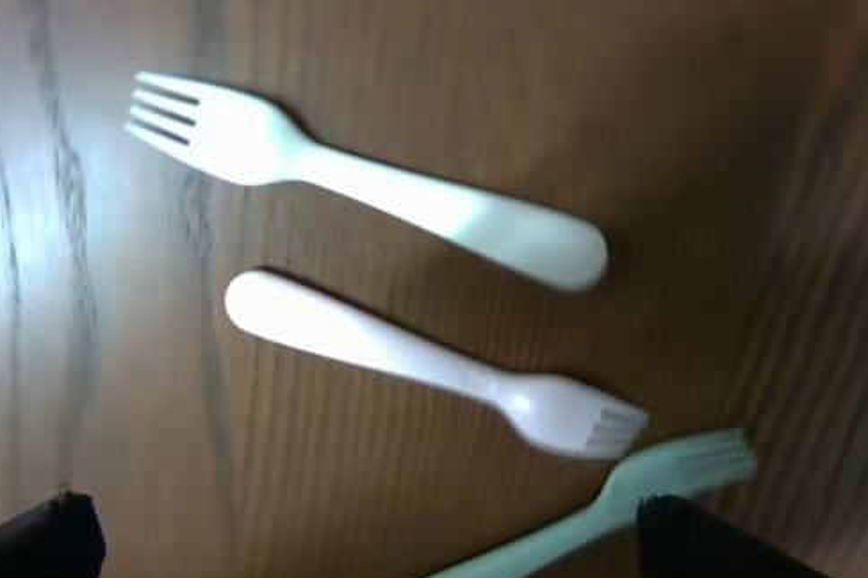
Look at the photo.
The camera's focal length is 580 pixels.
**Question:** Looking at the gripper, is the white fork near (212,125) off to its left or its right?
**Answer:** left

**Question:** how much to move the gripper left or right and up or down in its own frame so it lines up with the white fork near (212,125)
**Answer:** left: 0.046 m, then up: 0.048 m

